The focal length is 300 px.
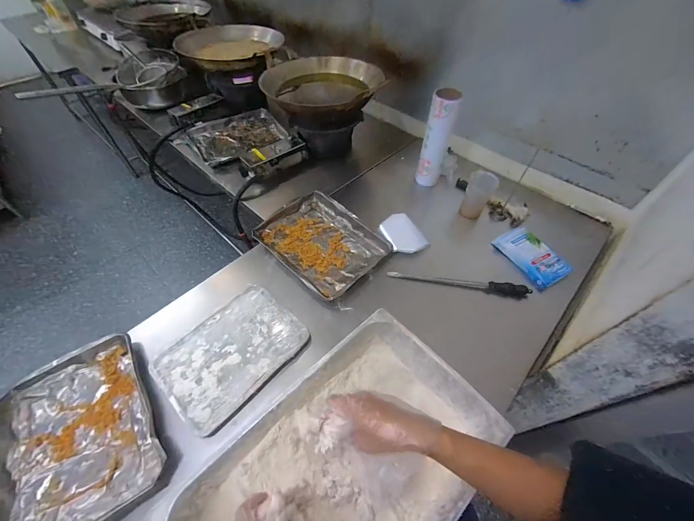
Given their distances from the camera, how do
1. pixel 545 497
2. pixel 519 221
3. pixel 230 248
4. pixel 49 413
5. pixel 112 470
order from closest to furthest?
pixel 545 497, pixel 112 470, pixel 49 413, pixel 519 221, pixel 230 248

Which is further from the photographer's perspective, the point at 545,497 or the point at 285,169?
the point at 285,169

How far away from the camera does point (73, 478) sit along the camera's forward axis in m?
0.586

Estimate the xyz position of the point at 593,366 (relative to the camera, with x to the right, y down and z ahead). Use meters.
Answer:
(0.480, 0.207, 0.581)

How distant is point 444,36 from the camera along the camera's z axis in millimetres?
1167

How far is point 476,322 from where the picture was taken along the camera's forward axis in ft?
2.797

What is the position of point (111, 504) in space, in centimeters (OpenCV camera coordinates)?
(-43.8, 45.4, 55.6)

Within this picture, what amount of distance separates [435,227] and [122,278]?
6.360 feet

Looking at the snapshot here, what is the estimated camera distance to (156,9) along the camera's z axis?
1.727 meters

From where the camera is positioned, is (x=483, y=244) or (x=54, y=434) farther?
(x=483, y=244)

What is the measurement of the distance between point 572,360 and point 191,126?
5.268 feet

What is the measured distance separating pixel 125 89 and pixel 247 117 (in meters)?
0.631

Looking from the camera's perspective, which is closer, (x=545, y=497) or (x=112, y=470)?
(x=545, y=497)

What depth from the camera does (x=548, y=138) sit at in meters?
1.007

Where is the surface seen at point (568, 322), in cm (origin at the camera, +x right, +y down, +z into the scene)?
(58.3, 16.4, 78.4)

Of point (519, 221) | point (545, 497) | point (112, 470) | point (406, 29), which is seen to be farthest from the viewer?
point (406, 29)

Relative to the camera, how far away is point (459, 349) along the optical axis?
85.2 cm

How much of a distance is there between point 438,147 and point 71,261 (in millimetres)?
2399

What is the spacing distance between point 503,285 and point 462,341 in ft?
0.639

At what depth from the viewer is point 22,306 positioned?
1760mm

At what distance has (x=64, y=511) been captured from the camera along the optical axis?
1.810ft

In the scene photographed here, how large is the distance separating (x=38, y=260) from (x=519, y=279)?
2.826 meters

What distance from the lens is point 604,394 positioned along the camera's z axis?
1.973 ft
